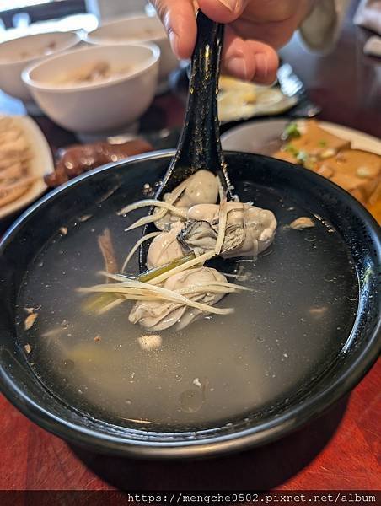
**When you look at this photo, can you tell me which of the two, the white ceramic bowl at (95, 94) or the black spoon, is positioned farther away from the camera that took it? Reply in plain English.**
The white ceramic bowl is the more distant one.

**How long is the white ceramic bowl at (95, 94) physically? Reply in plain English.**
Roughly 92 millimeters at its longest.

